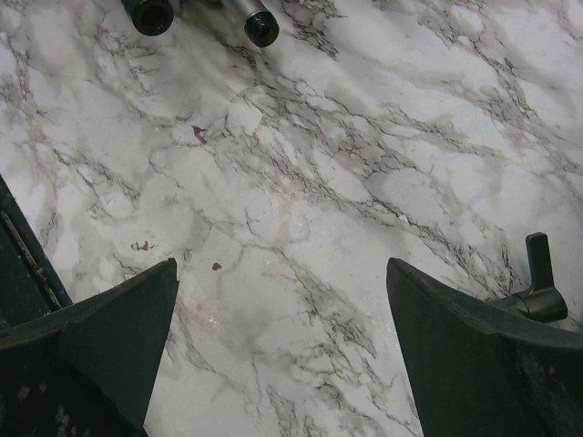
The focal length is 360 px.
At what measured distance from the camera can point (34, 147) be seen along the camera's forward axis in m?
0.411

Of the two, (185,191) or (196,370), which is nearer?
(196,370)

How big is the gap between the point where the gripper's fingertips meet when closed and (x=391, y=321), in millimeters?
210

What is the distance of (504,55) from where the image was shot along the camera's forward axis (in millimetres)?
371

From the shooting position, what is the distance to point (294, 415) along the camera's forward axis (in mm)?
314

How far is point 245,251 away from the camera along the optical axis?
13.91 inches

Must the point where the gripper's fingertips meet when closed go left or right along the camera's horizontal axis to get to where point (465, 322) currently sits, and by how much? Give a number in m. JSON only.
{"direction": "right", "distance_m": 0.044}

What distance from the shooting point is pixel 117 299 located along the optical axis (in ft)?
0.335

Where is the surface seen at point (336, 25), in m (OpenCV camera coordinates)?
(0.048, -0.222, 0.402)

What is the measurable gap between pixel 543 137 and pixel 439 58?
13.2 cm

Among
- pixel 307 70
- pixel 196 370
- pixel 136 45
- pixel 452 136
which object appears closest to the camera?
pixel 196 370

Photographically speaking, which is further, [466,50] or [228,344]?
[466,50]

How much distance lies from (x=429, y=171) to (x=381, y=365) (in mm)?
189

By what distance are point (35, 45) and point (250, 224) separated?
37.3 cm

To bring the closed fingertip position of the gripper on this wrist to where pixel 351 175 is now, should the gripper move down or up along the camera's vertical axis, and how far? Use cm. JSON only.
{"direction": "up", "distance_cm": 6.6}

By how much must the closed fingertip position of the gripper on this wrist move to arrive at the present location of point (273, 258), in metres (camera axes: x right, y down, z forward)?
(-0.014, 0.016, 0.199)

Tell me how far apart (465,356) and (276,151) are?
1.045ft

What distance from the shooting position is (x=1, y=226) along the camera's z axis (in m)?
0.393

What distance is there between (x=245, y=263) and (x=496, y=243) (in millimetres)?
237

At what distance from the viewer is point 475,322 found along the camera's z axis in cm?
7.9

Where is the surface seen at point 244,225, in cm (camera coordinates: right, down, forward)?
(-5.0, 0.4, 36.0)

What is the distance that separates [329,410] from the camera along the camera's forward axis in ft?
1.022

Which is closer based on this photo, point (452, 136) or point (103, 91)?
point (452, 136)

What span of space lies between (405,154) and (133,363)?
31.6 centimetres

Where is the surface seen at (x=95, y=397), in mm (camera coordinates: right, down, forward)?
(-50, 45, 89)

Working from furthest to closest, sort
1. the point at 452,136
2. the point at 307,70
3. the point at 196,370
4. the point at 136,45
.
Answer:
1. the point at 136,45
2. the point at 307,70
3. the point at 452,136
4. the point at 196,370

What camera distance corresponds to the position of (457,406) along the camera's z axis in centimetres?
8.3
